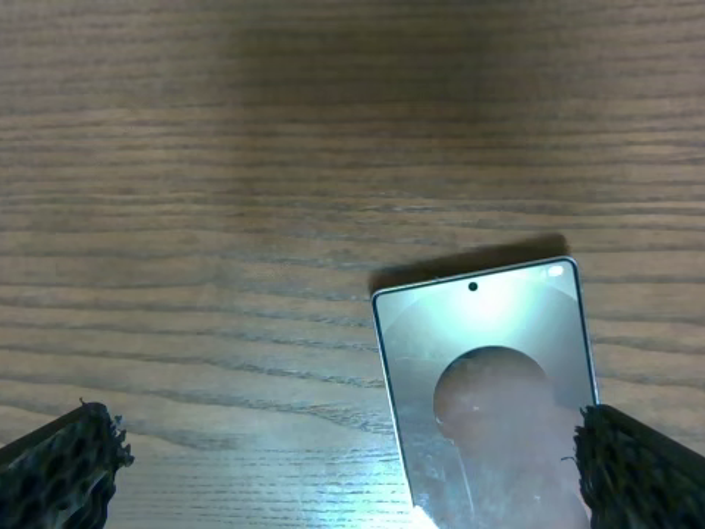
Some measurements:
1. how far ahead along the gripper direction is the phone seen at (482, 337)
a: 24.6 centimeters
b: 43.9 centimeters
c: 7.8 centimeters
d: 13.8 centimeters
c
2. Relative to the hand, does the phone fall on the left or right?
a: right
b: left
a
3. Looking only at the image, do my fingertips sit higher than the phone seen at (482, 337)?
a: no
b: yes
a
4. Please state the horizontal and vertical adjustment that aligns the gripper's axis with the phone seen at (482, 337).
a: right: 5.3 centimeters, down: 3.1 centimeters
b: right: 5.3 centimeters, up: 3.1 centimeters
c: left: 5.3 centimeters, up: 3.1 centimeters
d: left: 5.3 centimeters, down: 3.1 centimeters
a
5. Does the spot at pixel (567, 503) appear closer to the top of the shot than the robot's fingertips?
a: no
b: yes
a
